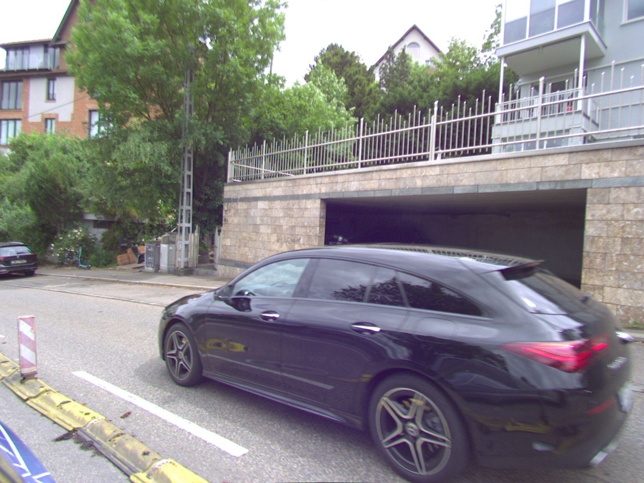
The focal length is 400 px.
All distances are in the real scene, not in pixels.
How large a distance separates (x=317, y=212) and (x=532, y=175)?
5576 millimetres

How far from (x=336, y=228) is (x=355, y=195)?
3049 millimetres

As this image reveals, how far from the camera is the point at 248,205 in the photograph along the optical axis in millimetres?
13598

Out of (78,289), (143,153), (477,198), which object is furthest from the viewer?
(143,153)

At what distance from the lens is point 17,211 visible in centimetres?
2130

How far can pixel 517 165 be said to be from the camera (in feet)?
23.8

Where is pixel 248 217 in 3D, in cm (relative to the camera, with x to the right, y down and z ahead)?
(-245, -81, 1357)

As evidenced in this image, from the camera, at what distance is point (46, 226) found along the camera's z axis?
22605mm

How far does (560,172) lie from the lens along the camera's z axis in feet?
22.2

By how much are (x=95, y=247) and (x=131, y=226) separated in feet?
6.54

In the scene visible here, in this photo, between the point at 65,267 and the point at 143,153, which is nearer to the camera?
the point at 143,153

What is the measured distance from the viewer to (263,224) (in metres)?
12.9

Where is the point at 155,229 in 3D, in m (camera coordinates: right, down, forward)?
(-9.51, -0.67, 23.19)

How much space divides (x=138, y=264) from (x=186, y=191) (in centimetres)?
785

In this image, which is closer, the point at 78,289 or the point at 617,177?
the point at 617,177

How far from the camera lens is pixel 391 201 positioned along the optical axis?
1144cm

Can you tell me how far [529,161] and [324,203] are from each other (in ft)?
17.8

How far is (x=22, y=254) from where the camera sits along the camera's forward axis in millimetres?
16875

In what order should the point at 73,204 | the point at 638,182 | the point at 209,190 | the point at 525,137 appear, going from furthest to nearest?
the point at 73,204 → the point at 209,190 → the point at 525,137 → the point at 638,182

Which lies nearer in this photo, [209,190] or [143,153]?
[143,153]

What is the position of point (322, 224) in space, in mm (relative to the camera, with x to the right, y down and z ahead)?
(30, -454, 11094)

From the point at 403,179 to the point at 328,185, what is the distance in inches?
96.4

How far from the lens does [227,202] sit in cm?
1742
